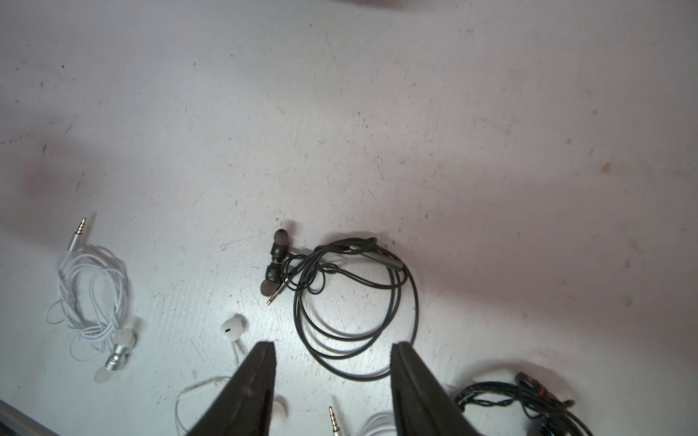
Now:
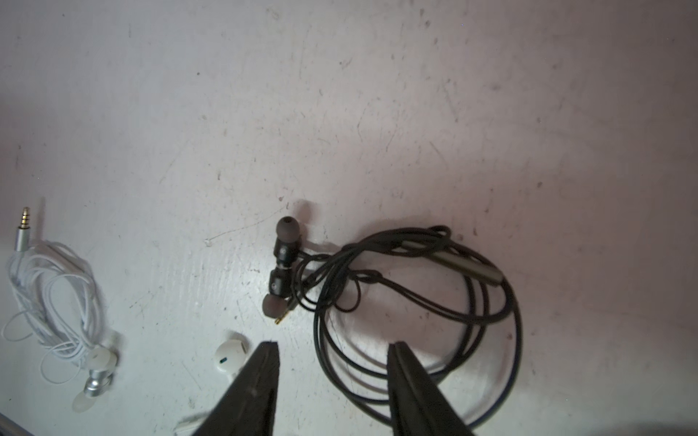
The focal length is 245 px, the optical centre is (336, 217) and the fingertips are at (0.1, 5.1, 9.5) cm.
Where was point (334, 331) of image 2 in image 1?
[307, 308]
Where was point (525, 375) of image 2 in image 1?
[424, 333]
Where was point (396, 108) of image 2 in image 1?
[349, 169]
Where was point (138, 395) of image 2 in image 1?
[148, 371]
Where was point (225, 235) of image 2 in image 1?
[237, 242]
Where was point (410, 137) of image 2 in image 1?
[357, 185]
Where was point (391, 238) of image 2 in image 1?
[343, 244]
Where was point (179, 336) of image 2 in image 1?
[191, 319]
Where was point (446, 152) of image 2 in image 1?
[377, 196]
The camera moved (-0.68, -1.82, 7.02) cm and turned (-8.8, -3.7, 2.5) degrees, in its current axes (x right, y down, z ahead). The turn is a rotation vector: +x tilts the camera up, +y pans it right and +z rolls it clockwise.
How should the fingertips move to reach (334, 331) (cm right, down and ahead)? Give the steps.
Match in image 1: (307, 308)
Lens distortion: small
With the camera's turn undone = (307, 308) rotated by (8.8, 3.7, -2.5) degrees = (327, 268)
Shift in y = 268 - 331 = -63 px
Pixels from centre = 268 - 217 = 51 px
Depth = (focal length · move down - pixels from centre · move ahead) / shift = (245 · (-1.82) - 51 · 7.02) / (-63) = (-445.9 - 358.02) / (-63) = -803.92 / (-63) = 12.8 cm
Right of the camera ≈ -0.1 cm
Down from the camera ≈ 5.5 cm
From the fingertips = (right, down, depth) - fingertips = (-0.1, 5.5, 12.8) - (0.1, 5.1, 9.5) = (-0.2, 0.4, 3.3) cm
Would the fingertips close on that exact spot? no
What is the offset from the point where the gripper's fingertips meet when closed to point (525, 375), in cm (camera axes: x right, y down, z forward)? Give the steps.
Match in image 1: (424, 333)
Lens distortion: small
With the camera's turn undone = (424, 333) rotated by (8.8, 3.7, -2.5) degrees = (441, 288)
Shift in y = 288 - 375 = -87 px
Pixels from centre = 288 - 217 = 71 px
Depth = (focal length · move down - pixels from centre · move ahead) / shift = (245 · (-1.82) - 71 · 7.02) / (-87) = (-445.9 - 498.42) / (-87) = -944.32 / (-87) = 10.9 cm
Right of the camera ≈ 8.5 cm
Down from the camera ≈ 6.6 cm
From the fingertips = (right, down, depth) - fingertips = (8.5, 6.6, 10.9) - (0.1, 5.1, 9.5) = (8.4, 1.5, 1.4) cm
Would the fingertips close on that exact spot? no
